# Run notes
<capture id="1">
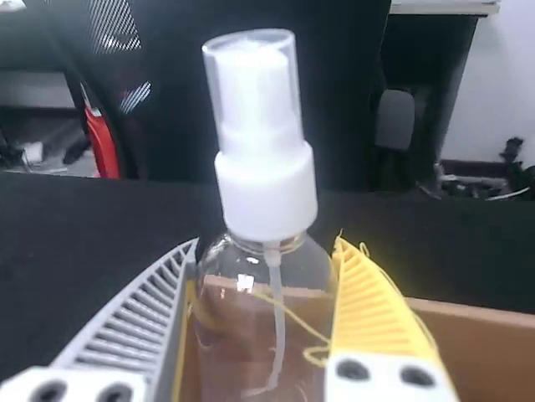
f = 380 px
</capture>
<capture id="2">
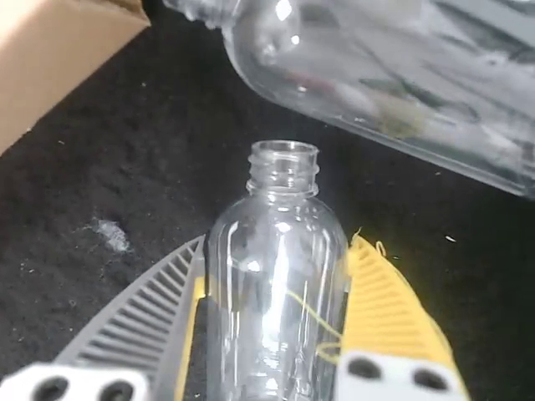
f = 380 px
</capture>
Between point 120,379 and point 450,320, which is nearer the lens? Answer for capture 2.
Point 120,379, it seems.
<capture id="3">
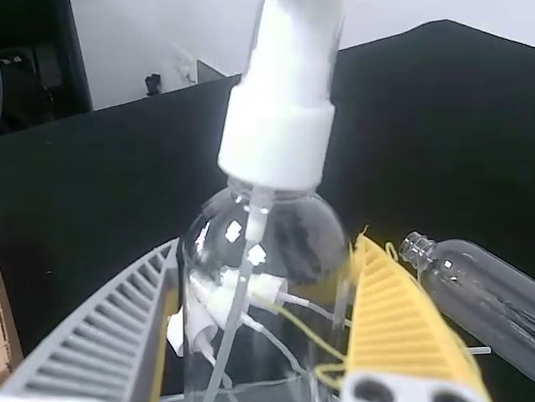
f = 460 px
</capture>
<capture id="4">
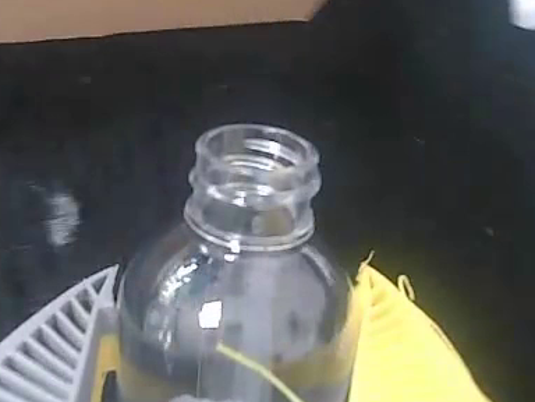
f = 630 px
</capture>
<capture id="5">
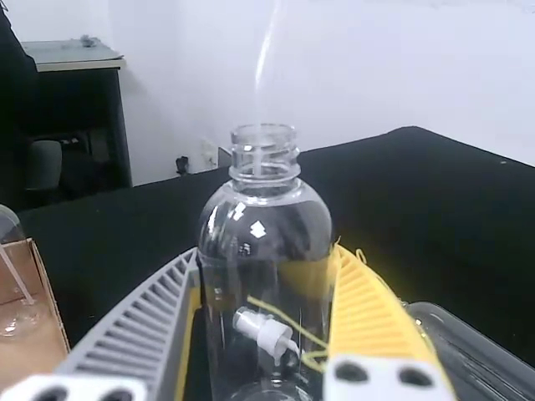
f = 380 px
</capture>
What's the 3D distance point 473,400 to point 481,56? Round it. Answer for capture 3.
Straight line: 0.71 m.
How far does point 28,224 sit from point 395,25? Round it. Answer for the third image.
About 0.71 m.
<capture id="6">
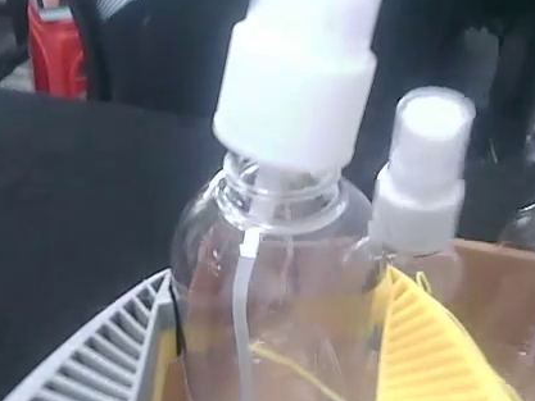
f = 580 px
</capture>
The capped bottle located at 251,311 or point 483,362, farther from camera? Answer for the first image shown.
Point 483,362, by depth.
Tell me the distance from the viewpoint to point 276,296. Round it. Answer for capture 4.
0.10 m, roughly.
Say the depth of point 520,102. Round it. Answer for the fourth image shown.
Point 520,102 sits about 0.18 m away.
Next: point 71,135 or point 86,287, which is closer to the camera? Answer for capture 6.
Point 86,287 is nearer.
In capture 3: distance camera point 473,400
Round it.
I'd say 0.08 m.
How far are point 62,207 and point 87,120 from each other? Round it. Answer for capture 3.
Looks like 0.17 m.
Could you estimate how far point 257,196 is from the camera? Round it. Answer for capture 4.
The camera is 0.10 m from point 257,196.
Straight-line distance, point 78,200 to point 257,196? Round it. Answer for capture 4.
0.07 m or so.
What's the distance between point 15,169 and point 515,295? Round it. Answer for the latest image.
Approximately 0.29 m.
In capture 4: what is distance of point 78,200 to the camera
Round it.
It's 0.16 m away.
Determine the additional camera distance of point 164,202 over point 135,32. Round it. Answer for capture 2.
Around 0.02 m deeper.
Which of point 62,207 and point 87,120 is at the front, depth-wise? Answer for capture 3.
The closer one is point 62,207.
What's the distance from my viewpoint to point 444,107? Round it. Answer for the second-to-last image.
Close to 0.75 m.
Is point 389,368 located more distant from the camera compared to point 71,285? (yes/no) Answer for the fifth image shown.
no
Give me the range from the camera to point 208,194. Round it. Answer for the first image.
It's 0.33 m away.
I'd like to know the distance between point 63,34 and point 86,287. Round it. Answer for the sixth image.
Just about 0.89 m.
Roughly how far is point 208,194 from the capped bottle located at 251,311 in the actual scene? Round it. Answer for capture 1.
I'd say 0.24 m.
